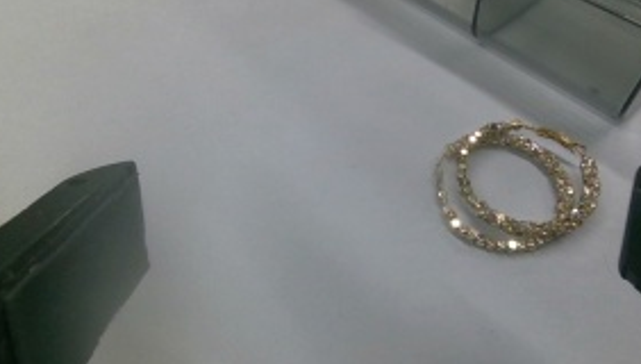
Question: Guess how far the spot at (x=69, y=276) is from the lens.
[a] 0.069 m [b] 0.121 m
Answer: a

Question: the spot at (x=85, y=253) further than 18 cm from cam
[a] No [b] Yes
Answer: a

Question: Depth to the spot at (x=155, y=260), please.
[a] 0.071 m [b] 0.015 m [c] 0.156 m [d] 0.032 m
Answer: c

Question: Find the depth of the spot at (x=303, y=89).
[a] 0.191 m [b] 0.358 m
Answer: a

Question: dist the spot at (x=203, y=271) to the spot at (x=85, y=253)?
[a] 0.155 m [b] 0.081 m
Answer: b

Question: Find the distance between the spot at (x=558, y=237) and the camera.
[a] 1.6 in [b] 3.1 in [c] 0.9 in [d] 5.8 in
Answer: d

